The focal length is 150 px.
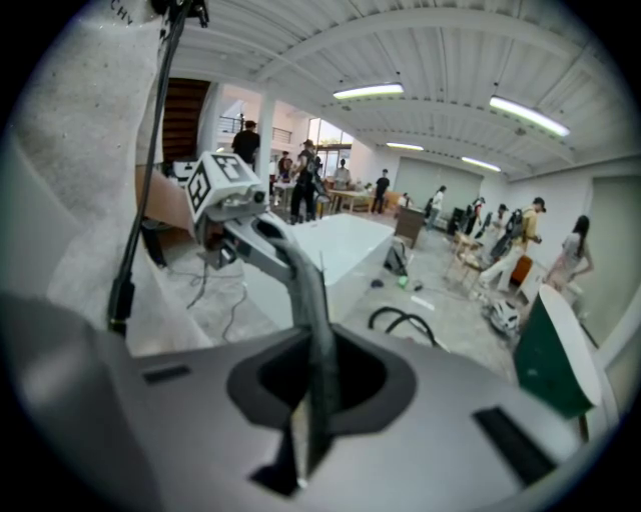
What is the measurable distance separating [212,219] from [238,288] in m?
1.388

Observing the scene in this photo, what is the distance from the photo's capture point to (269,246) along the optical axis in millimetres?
181

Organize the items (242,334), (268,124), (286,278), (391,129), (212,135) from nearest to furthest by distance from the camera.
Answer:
(286,278), (242,334), (212,135), (268,124), (391,129)

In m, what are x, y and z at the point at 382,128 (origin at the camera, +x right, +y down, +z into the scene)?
(1.842, -3.983, 3.870)

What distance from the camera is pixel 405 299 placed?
1.473m

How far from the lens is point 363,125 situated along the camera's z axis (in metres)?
3.974

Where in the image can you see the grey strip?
[315, 330]

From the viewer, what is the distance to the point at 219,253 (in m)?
0.198

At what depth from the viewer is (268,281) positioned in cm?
89.0

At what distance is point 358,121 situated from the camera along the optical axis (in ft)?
12.140

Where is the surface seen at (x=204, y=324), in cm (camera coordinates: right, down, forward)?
(-90.9, 55.2, 89.7)

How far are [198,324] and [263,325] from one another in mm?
519

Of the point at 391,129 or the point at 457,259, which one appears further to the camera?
the point at 391,129

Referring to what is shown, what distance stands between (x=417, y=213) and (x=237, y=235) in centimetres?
311.2

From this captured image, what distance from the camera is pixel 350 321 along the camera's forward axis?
3.868 feet

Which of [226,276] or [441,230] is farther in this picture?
[441,230]

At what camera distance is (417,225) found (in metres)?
2.633

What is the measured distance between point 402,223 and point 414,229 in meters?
0.265
